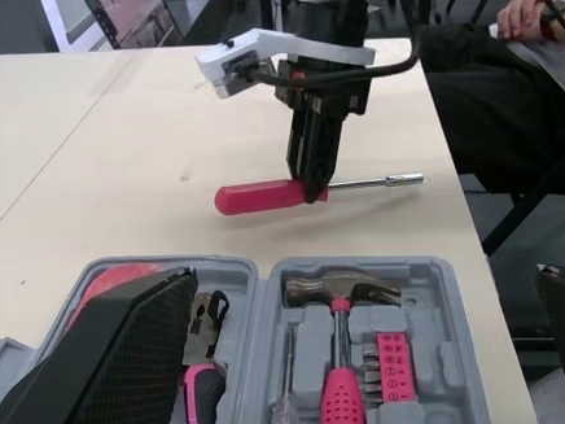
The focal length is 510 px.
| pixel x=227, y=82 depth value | 33.9 cm |
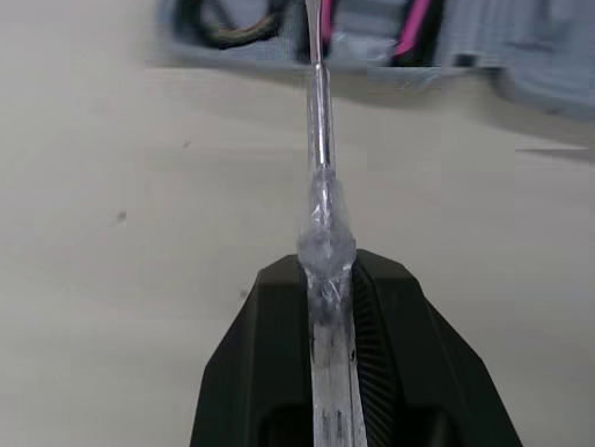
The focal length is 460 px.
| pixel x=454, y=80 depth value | 19.2 cm |
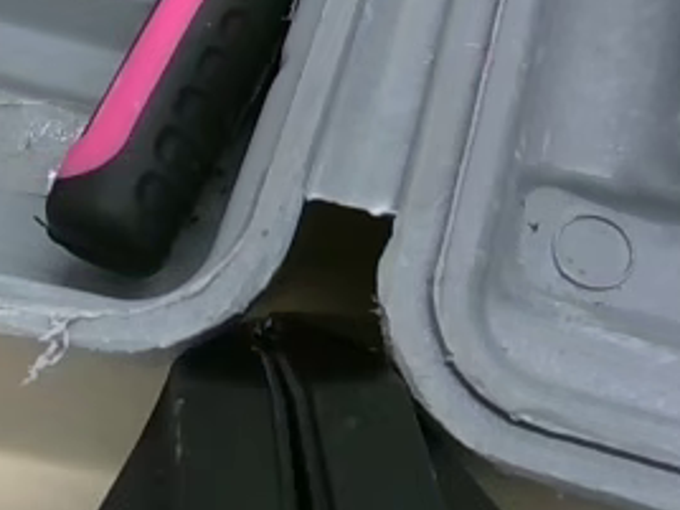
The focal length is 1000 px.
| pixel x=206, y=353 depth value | 8.1 cm |
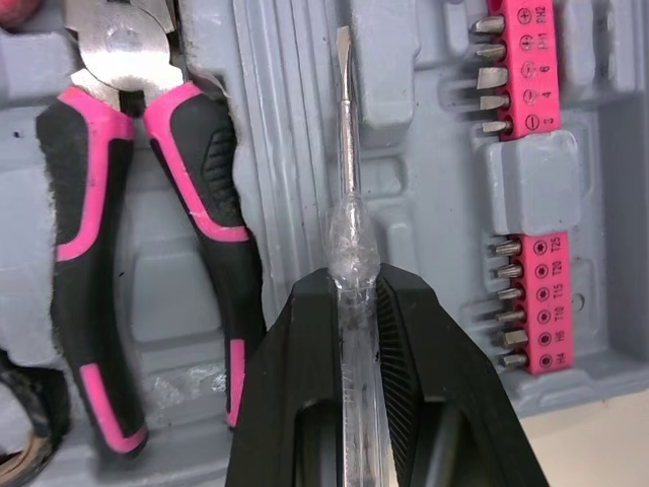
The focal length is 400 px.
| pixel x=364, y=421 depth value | 9.8 cm |
